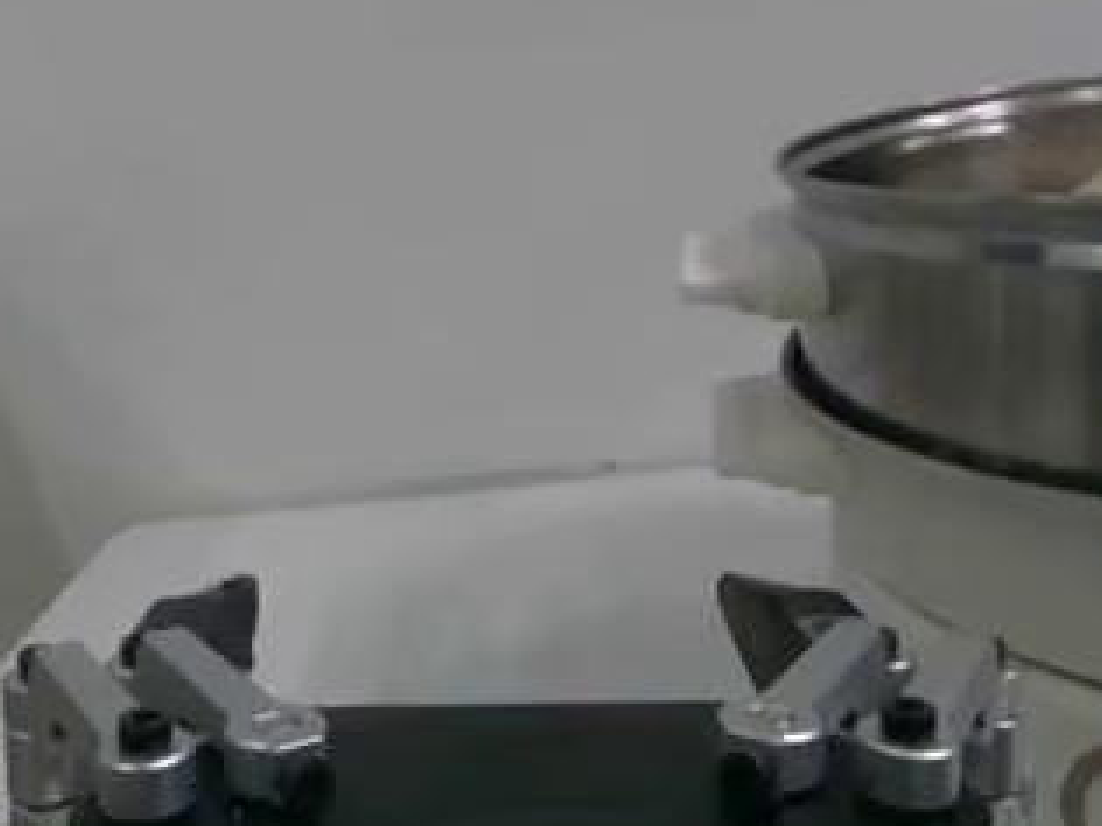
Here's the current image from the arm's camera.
Determine the physical width of the white handle at (x=750, y=271). Use centimetres. Digits only. Answer: 4.6
Say the depth of the white handle at (x=750, y=271). Use centimetres. Digits only. Answer: 35.7
